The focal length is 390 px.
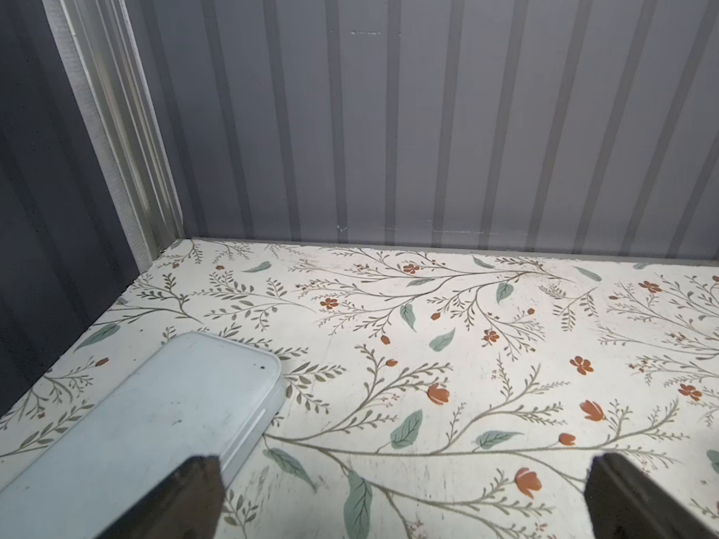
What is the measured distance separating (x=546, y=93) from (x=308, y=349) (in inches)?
12.29

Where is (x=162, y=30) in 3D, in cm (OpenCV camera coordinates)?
(-18.3, -21.2, 38.0)

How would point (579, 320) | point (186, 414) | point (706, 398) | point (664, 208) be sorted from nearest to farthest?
point (186, 414) → point (706, 398) → point (579, 320) → point (664, 208)

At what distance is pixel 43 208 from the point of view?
0.35 meters

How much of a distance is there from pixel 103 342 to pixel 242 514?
0.19 m

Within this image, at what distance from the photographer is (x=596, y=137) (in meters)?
0.37

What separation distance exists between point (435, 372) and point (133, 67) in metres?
0.39

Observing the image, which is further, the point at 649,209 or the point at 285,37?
the point at 649,209

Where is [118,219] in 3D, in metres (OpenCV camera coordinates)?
(-0.250, -0.050, 0.437)

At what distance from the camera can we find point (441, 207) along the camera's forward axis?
1.420 ft

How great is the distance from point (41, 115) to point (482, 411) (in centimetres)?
41.0

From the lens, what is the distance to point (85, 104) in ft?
1.26

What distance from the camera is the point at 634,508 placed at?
7.3cm

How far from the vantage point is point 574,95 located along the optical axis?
0.35m

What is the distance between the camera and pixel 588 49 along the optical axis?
1.085ft

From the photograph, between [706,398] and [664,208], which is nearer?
[706,398]

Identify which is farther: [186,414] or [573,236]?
[573,236]

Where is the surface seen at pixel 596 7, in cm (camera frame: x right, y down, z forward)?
(20.8, -21.5, 31.3)

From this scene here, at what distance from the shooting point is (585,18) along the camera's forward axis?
12.54 inches

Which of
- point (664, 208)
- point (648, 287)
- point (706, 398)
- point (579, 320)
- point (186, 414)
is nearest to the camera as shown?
point (186, 414)

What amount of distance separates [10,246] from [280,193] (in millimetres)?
226

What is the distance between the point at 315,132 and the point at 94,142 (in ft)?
0.69

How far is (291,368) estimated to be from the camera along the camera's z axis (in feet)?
0.97
